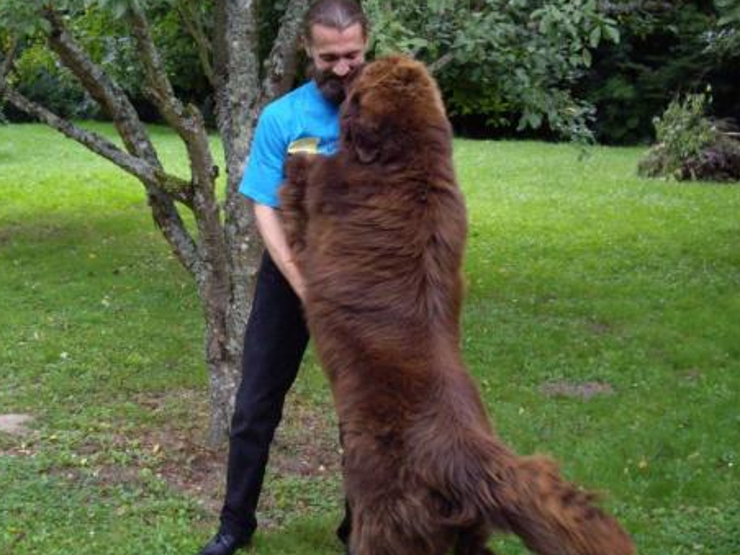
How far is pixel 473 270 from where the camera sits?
35.0ft

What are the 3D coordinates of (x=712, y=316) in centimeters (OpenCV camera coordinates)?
(280, 32, 855)

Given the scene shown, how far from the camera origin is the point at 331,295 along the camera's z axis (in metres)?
3.46

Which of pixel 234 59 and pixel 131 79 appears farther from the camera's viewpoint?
pixel 131 79

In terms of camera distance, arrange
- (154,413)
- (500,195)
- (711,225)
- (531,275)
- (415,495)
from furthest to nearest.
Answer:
(500,195) > (711,225) > (531,275) > (154,413) > (415,495)

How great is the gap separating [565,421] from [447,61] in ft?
7.71

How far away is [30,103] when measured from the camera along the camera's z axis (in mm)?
5424

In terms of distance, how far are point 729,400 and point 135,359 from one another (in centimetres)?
409

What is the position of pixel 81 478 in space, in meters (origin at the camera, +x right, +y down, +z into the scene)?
(-1.49, 1.04, 5.24)

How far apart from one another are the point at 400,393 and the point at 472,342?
4.65m

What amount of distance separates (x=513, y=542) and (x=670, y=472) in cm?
131

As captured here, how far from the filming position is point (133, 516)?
4.75 m

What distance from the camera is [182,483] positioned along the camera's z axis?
5.22m

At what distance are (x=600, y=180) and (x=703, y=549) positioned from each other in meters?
13.8

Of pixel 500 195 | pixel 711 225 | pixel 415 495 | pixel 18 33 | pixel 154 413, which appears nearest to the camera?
pixel 415 495

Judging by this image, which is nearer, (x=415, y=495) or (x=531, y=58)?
(x=415, y=495)

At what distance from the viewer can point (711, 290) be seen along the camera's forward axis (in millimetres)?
9530

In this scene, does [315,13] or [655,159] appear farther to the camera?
[655,159]

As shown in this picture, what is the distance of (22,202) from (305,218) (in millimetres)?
12814

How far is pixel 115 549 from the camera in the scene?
14.4ft

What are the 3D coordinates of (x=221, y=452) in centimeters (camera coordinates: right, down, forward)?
(-81, 96, 558)

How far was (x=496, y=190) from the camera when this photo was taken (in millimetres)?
16856

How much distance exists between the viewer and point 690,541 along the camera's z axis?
462 cm
